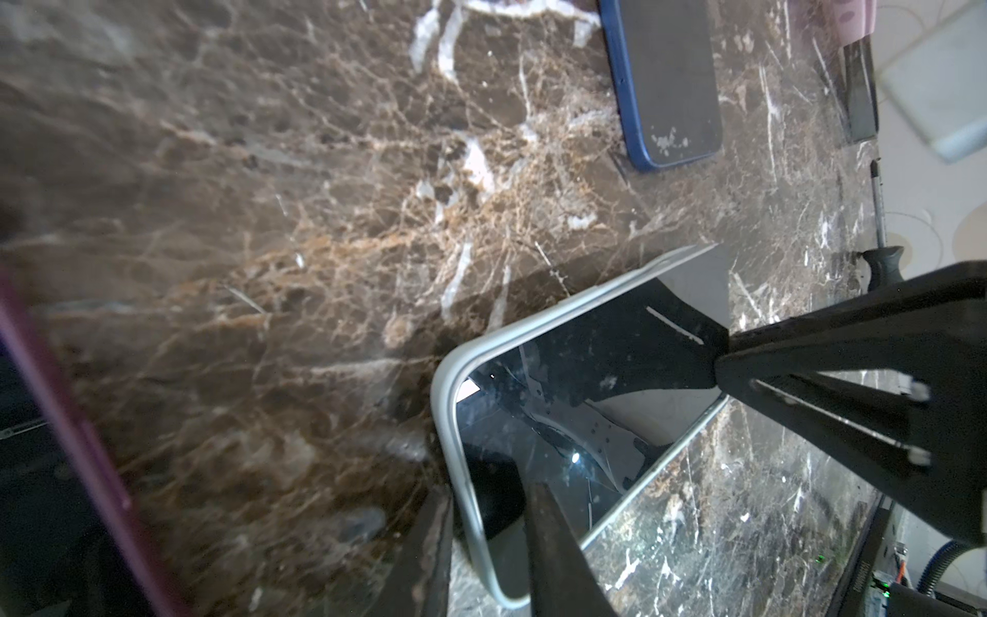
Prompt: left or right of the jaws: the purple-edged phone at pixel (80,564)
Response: left

